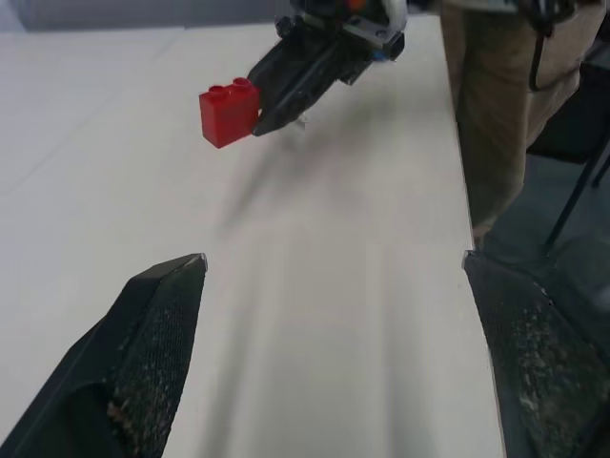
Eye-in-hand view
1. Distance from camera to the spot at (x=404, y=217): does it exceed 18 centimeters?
Yes.
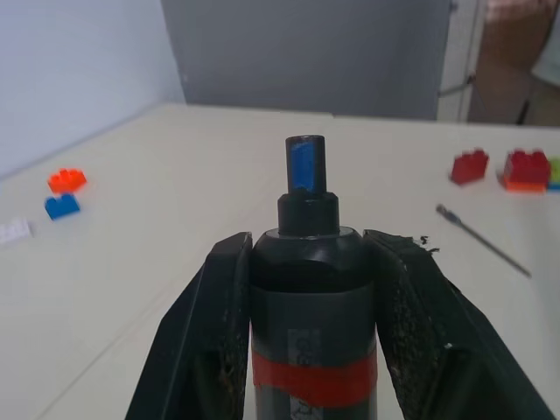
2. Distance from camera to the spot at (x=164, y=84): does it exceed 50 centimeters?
Yes.
